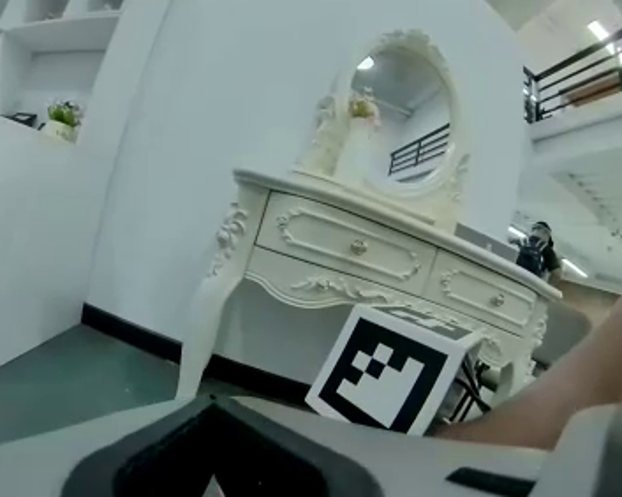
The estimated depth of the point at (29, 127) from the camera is 392 millimeters.
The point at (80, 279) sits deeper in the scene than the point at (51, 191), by 252 millimeters.
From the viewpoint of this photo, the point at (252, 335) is 1013 millimeters away.
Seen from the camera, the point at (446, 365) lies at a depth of 117 millimeters.
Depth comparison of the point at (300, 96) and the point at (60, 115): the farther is the point at (300, 96).
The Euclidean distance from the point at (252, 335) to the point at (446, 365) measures 985 millimeters.
